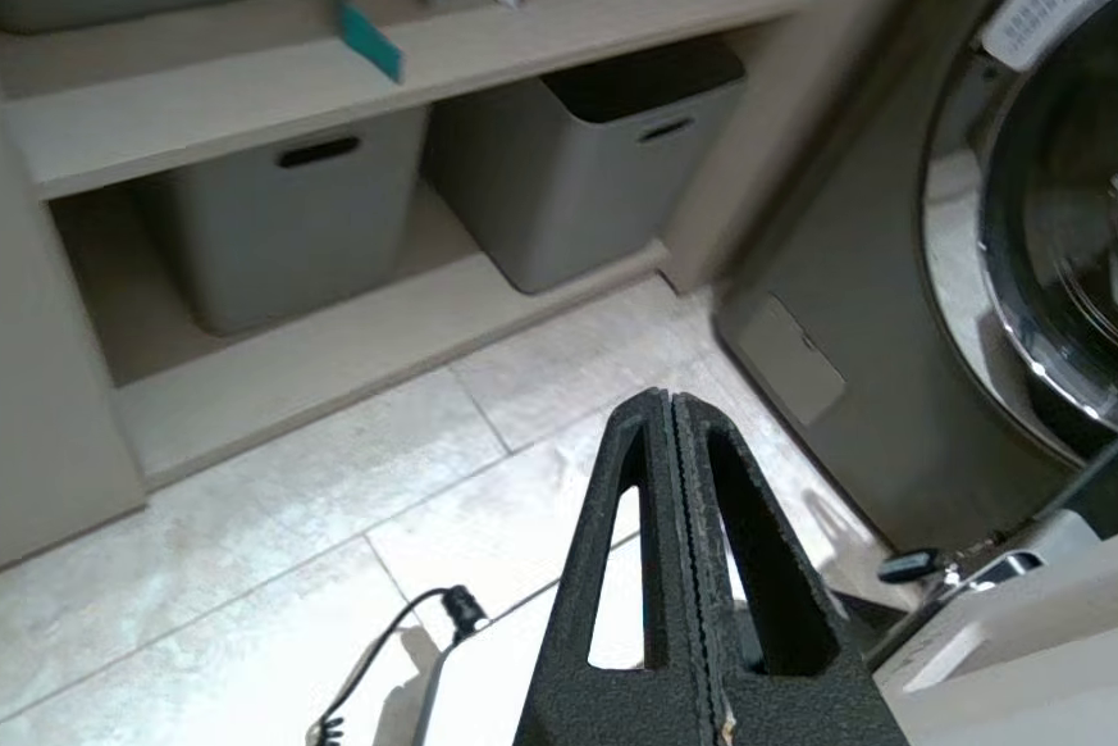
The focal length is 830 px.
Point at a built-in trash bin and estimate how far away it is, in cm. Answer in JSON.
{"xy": [564, 155], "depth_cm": 89.5}
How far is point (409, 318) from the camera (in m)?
1.052
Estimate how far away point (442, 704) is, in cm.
62.2
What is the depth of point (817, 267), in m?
1.014
